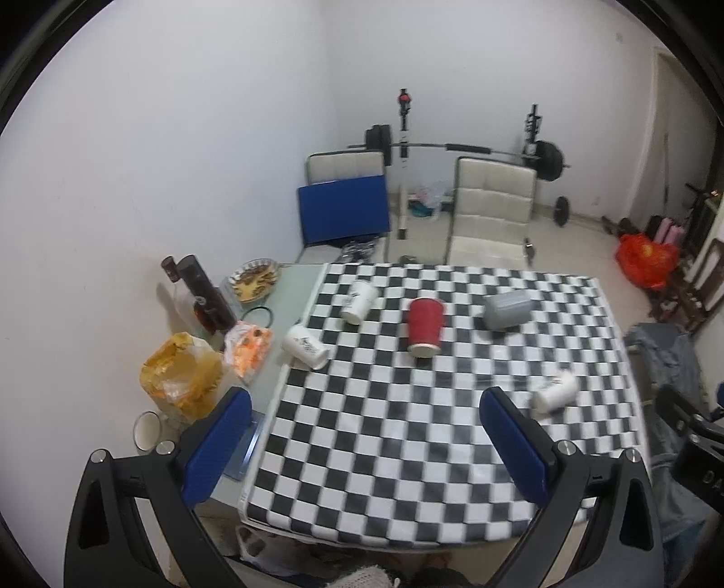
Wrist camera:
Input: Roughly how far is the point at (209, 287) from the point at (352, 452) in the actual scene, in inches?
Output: About 17.9 in.
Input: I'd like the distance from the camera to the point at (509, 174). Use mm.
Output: About 1079 mm from the camera.
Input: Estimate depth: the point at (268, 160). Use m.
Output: About 0.943 m from the camera.
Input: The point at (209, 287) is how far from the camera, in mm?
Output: The point at (209, 287) sits about 547 mm away.
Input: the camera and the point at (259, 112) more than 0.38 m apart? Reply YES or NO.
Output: YES
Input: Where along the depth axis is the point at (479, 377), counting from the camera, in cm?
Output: Approximately 54.9 cm.
